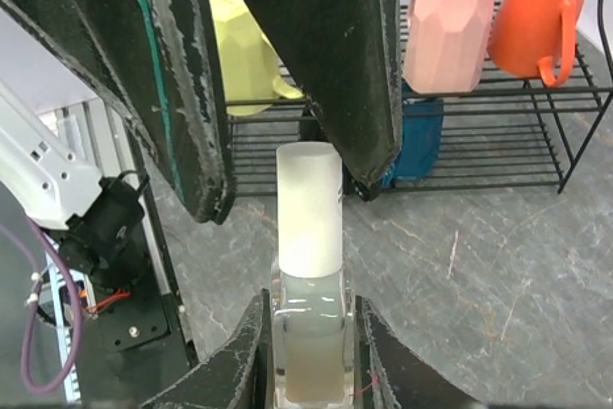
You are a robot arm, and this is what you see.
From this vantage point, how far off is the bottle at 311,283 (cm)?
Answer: 12.4 centimeters
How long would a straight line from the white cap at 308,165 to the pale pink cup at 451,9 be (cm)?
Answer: 41.7 centimeters
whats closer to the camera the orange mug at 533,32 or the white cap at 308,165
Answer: the white cap
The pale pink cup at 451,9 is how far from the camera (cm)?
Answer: 46.6 centimeters
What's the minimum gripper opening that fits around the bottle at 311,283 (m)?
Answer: 0.019 meters
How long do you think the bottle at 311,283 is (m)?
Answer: 0.063 meters
